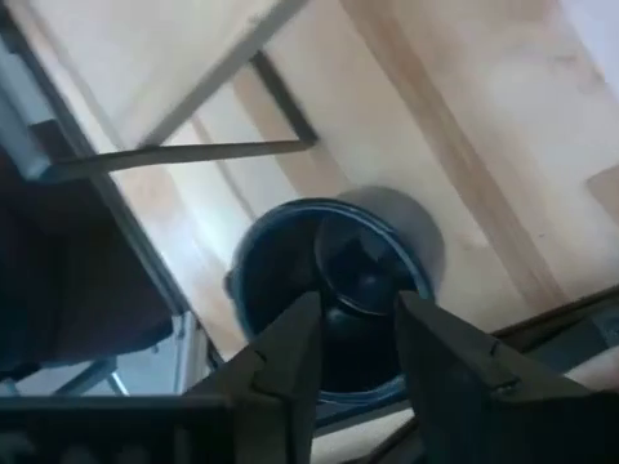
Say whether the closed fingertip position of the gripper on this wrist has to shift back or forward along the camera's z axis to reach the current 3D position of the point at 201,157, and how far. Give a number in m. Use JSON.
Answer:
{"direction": "forward", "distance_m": 0.061}

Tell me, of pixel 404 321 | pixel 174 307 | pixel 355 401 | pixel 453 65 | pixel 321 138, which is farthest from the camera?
pixel 174 307

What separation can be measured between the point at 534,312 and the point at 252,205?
0.627 feet

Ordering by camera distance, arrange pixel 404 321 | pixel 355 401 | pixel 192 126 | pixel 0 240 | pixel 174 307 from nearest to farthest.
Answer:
1. pixel 404 321
2. pixel 355 401
3. pixel 192 126
4. pixel 174 307
5. pixel 0 240

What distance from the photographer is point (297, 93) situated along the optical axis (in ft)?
0.857

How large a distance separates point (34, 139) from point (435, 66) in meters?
0.192

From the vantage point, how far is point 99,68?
0.441ft

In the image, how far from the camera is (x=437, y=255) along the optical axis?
0.815 feet

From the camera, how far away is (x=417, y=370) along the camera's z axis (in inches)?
3.44

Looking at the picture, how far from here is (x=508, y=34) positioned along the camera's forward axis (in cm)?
20.6

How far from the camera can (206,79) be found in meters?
0.122

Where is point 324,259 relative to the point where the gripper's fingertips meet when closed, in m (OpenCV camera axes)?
(-0.002, 0.000, 0.173)

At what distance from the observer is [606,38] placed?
19.0 centimetres

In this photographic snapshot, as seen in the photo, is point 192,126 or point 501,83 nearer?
point 501,83

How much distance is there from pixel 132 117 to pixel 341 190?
5.95 inches

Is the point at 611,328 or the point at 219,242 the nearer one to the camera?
the point at 611,328

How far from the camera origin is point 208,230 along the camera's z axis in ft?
1.050

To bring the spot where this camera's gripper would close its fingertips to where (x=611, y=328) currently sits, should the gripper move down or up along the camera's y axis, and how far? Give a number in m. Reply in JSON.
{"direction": "down", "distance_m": 0.027}

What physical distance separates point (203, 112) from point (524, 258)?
0.228 metres

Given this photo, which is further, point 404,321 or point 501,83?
point 501,83

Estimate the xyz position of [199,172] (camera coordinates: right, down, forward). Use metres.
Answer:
(-0.081, -0.044, 0.310)

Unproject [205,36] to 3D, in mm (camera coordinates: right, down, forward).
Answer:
(-29, -55, 118)

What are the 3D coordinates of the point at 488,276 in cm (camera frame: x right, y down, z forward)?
(10.4, 2.6, 23.9)

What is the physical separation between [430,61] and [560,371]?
0.173 meters

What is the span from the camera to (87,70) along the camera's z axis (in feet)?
0.448

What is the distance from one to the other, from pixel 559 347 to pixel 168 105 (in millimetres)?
206

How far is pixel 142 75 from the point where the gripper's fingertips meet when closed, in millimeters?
95
